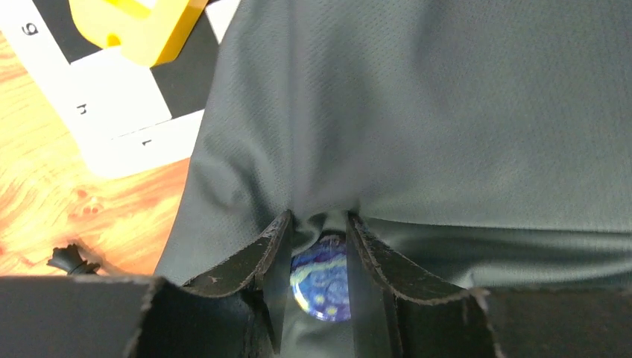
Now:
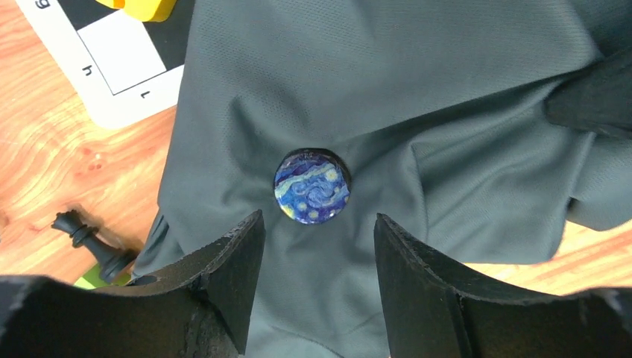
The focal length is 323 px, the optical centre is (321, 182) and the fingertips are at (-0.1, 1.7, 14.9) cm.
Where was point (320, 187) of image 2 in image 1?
[343, 281]
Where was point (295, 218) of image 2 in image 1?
[309, 311]
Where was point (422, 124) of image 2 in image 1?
[480, 247]
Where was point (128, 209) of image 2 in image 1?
[126, 256]
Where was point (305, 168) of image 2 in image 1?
[328, 255]
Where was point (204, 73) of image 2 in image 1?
[222, 133]
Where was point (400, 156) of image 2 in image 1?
[455, 280]
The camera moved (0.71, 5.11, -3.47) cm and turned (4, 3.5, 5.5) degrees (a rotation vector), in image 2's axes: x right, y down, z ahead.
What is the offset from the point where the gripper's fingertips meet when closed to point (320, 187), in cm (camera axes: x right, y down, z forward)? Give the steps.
Same point in image 1: (343, 281)
Lens distortion: small
Corrected for the turn = (343, 281) rotated by (-4, -3.5, -5.5) degrees = (334, 304)
Disparity in y = 304 - 187 = 117 px
Pixels from centre = 304 - 182 = 122 px
Depth = (focal length × move down - pixels from centre × move ahead) / disparity = (323 × 5.11 - 122 × (-3.47)) / 117 = (1650.53 - (-423.34)) / 117 = 2073.87 / 117 = 17.7 cm
Right of the camera = (x - centre x) × depth / focal length = (320 - 321) × 17.7 / 323 = -0.1 cm
Down from the camera = (y - centre y) × depth / focal length = (187 - 182) × 17.7 / 323 = 0.3 cm
From the fingertips = (right, down, depth) - fingertips = (-0.1, 0.3, 17.7) - (-0.1, 1.7, 14.9) = (0.0, -1.4, 2.8) cm
Would closing now pinch that exact spot? no
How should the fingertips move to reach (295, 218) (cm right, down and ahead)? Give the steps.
Same point in image 1: (309, 311)
Lens distortion: small
Corrected for the turn = (309, 311) rotated by (-4, -3.5, -5.5) degrees = (302, 340)
Disparity in y = 340 - 218 = 122 px
Pixels from centre = 340 - 182 = 158 px
Depth = (focal length × move down - pixels from centre × move ahead) / disparity = (323 × 5.11 - 158 × (-3.47)) / 122 = (1650.53 - (-548.26)) / 122 = 2198.79 / 122 = 18.0 cm
Right of the camera = (x - centre x) × depth / focal length = (295 - 321) × 18.0 / 323 = -1.4 cm
Down from the camera = (y - centre y) × depth / focal length = (218 - 182) × 18.0 / 323 = 2.0 cm
From the fingertips = (right, down, depth) - fingertips = (-1.4, 2.0, 18.0) - (-0.1, 1.7, 14.9) = (-1.3, 0.3, 3.1) cm
Would closing now pinch that exact spot? no
